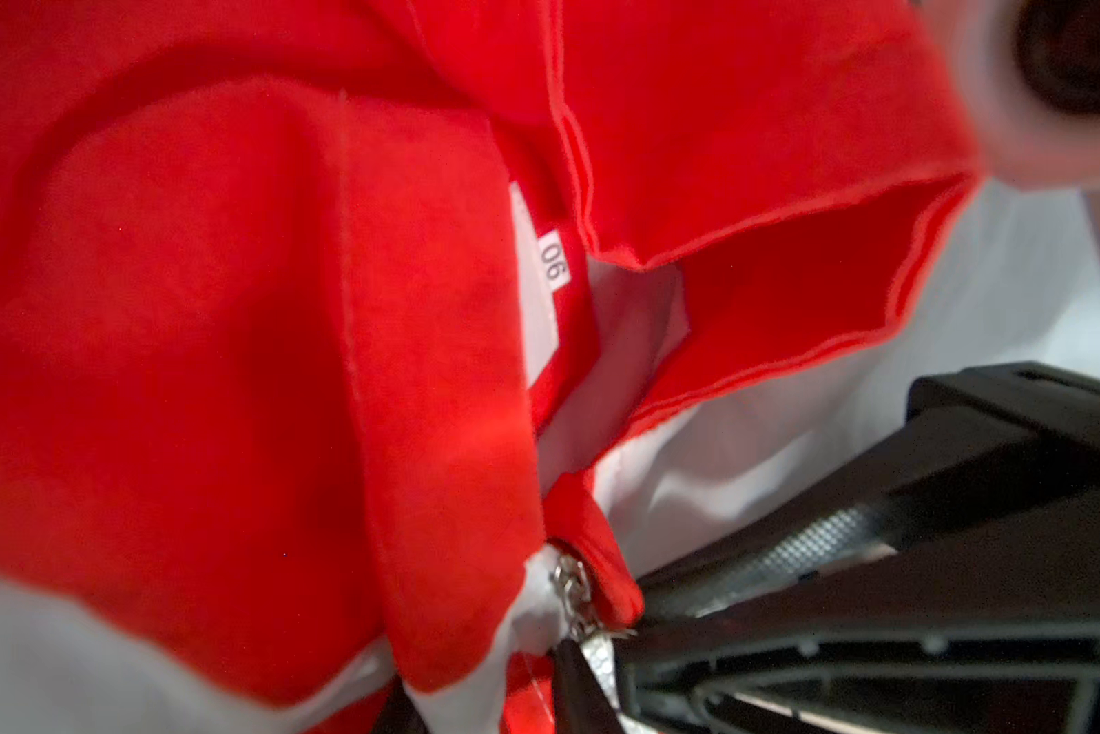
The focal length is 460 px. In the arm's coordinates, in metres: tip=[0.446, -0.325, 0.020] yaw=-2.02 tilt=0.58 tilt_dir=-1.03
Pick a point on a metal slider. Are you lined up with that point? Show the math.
Metal slider: pixel (572, 595)
Spot straight below the gripper: (505, 666)
Gap right in the picture: about 0.011 m
Gap up in the picture: about 0.015 m
Picture right, in the arm's axes = (cos(yaw), sin(yaw)) = (cos(-2.02), sin(-2.02)) = (-0.434, -0.901)
Picture up, in the arm's axes = (-sin(yaw), cos(yaw)) = (0.901, -0.434)
Move = gap right * picture right + gap up * picture up = 0.011 * (-0.434, -0.901) + 0.015 * (0.901, -0.434) = (0.009, -0.016) m
Target = tip + move = (0.446, -0.325) + (0.009, -0.016) = (0.455, -0.341) m
Distance to move = sqrt(0.009^2 + (-0.016)^2) = 0.018 m
Lined up (within 0.02 m)? 0.018 < 0.02, so yes
